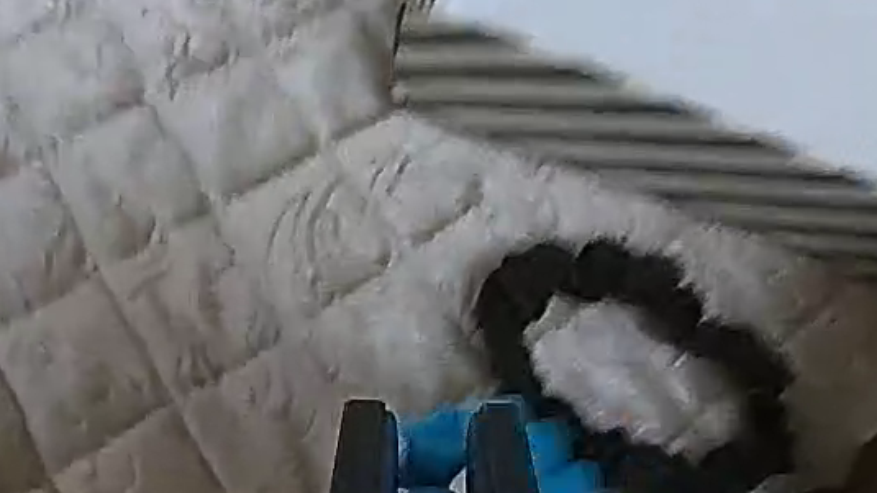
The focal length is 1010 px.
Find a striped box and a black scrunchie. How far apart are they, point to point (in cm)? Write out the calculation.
Striped box: pixel (458, 76), depth ≈ 23.2 cm
Black scrunchie: pixel (549, 274), depth ≈ 21.7 cm
Offset across the image ≈ 4.8 cm
Depth offset = 23.2 - 21.7 = 1.5 cm
Distance = √(offset across the image² + depth offset²) = √(4.8² + 1.5²) = 5.0 cm
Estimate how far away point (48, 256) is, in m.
0.22
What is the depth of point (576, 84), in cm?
21.7
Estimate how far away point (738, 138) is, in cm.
21.0
